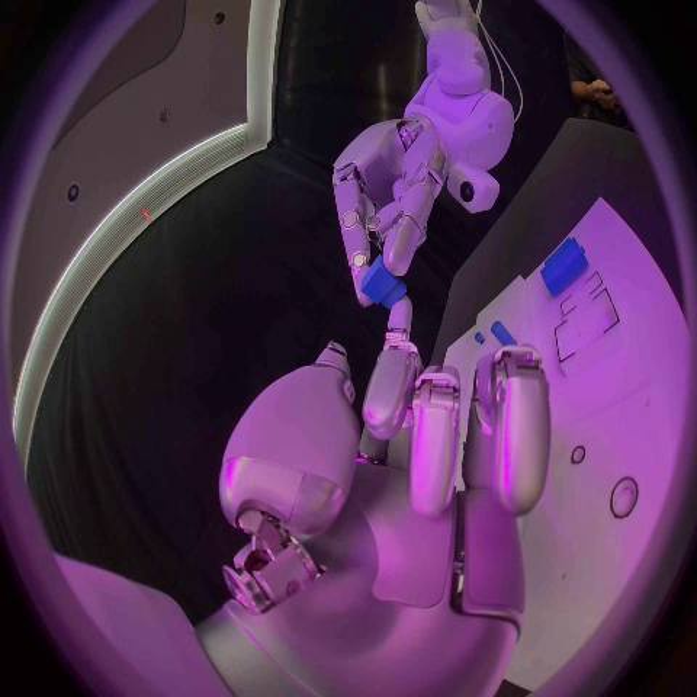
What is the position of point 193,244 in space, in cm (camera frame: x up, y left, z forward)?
(43.9, 82.1, 78.2)

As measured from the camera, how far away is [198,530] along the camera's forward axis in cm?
41.9

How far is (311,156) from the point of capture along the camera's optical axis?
116.9 cm

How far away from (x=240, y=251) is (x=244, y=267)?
97 mm

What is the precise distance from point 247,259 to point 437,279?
936mm

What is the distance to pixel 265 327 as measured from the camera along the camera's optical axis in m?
0.70

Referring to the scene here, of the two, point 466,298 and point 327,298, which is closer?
point 466,298

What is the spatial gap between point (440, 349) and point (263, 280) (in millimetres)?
700

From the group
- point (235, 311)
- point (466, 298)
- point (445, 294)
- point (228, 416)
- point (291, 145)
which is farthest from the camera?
point (291, 145)

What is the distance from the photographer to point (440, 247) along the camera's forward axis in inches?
41.25

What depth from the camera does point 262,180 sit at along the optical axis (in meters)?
1.03

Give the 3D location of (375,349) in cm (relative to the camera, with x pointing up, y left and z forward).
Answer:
(0.1, -9.1, 74.2)

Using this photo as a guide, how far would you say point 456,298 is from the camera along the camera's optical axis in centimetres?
52.0

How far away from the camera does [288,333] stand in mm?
706

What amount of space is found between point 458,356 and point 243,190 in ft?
4.42

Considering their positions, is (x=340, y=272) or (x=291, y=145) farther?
(x=291, y=145)

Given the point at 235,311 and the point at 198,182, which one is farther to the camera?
the point at 198,182

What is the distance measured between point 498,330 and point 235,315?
802 mm

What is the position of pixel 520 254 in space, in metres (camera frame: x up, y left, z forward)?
(0.142, -0.316, 0.272)

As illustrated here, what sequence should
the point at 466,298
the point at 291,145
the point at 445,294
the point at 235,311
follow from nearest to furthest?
the point at 466,298 → the point at 235,311 → the point at 445,294 → the point at 291,145

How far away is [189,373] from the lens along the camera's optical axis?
1.912 ft

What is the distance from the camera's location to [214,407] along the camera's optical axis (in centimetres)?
56.8

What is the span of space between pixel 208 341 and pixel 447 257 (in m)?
1.26
